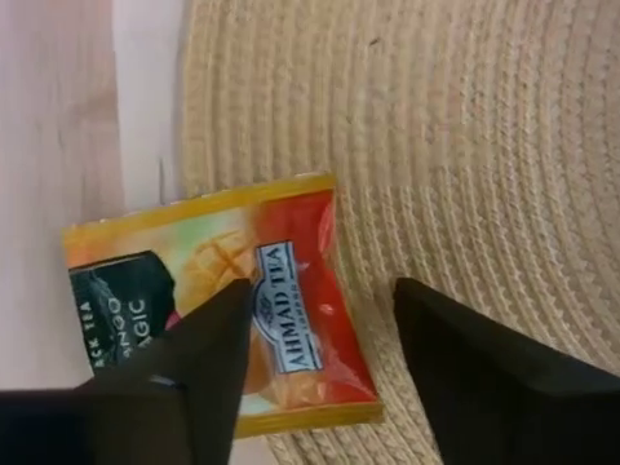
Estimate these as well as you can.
From where this photo was taken, how far away is the orange-yellow tea sachet located at (x=284, y=308)? -> 10.2 centimetres
How far away does the point at (x=389, y=323) sit from the point where this was shot? -> 11.0 centimetres
How far off is the round woven mat located at (x=501, y=154) from whoever took this picture? -> 10.6 centimetres
